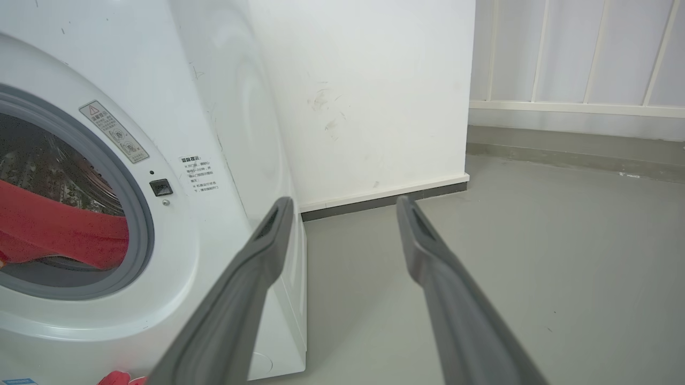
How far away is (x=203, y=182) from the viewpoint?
33.3cm

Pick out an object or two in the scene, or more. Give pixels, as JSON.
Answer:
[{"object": "porthole ring", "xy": [140, 230]}]

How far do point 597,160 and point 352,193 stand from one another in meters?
1.059

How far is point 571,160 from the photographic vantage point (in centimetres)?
115.0

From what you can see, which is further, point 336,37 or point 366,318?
point 336,37

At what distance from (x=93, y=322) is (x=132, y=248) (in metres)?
0.207

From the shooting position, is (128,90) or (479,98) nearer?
(128,90)

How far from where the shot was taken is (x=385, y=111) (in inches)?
36.69

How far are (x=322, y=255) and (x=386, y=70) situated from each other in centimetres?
65.9

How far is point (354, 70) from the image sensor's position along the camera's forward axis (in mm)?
864

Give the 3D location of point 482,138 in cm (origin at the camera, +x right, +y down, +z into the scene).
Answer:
(78.2, -27.3, 144.6)

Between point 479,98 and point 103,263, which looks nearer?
point 103,263

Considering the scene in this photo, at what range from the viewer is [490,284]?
710mm

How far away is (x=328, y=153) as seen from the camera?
98.7 centimetres

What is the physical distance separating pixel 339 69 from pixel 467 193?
28.36 inches

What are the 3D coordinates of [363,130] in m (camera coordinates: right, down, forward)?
(0.084, -0.209, 0.957)

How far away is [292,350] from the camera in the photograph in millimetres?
519

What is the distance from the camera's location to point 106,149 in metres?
0.322
